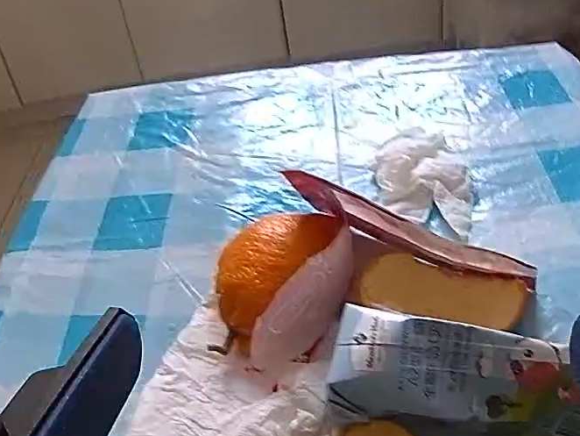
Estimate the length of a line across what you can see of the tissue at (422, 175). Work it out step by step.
Physical size ≈ 7.4 cm
Opposite edges: (374, 157), (472, 194)
Size in pixels = √((472 - 374)² + (194 - 157)²) = 105 px
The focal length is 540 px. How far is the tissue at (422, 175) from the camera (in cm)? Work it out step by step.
Depth = focal length × physical size / size in pixels = 540 × 7.4 / 105 = 38.1 cm
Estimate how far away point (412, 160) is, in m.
0.37
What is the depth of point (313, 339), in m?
0.28
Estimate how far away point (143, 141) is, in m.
0.44
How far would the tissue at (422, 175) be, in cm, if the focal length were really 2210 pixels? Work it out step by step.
Depth = focal length × physical size / size in pixels = 2210 × 7.4 / 105 = 155.8 cm
